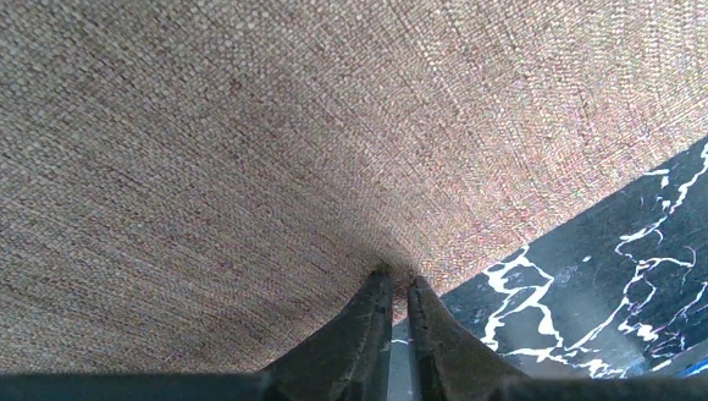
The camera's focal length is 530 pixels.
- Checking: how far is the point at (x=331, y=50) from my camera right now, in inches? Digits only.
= 3.6
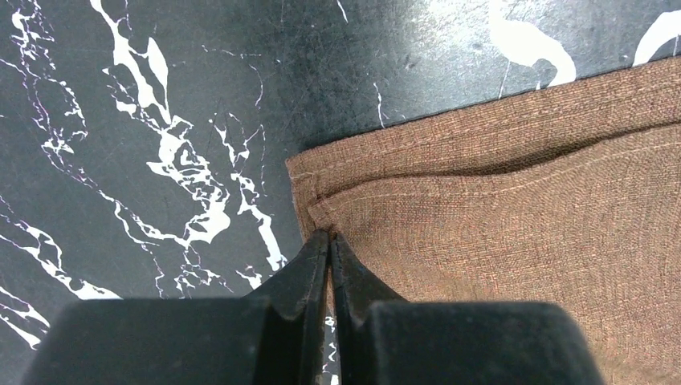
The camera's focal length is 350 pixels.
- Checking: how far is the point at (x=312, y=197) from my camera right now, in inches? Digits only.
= 5.6
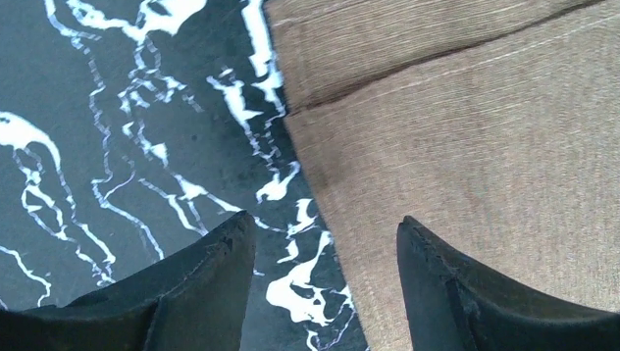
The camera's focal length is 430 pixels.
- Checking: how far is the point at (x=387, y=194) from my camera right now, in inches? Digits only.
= 7.2
